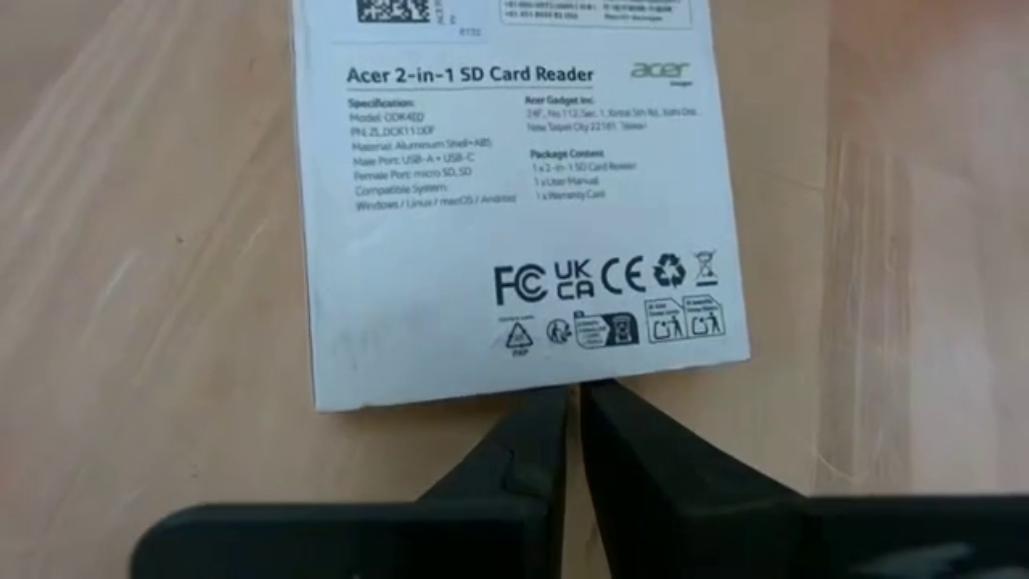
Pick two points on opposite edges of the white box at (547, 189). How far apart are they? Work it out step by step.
Physical span: about 7.4 cm
Edges: (304, 206), (728, 178)
Span in pixels = sqrt((728 - 304)^2 + (206 - 178)^2) = 425 px
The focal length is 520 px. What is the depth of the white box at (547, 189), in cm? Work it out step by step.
Distance from the camera = focal length * physical span / span in pixels = 520 * 7.4 / 425 = 9.1 cm
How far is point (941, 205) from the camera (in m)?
0.13
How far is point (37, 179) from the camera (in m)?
0.10
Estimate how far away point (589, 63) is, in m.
0.09
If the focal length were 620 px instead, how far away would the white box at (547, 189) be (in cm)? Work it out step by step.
Distance from the camera = focal length * physical span / span in pixels = 620 * 7.4 / 425 = 10.8 cm
